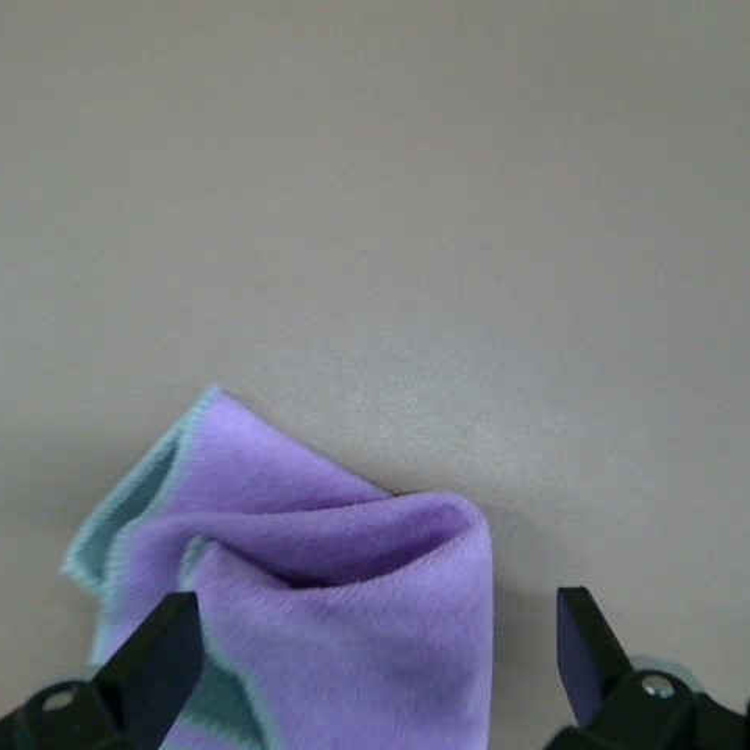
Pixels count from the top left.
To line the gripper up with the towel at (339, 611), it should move 0.016 m to the left and 0.022 m down.
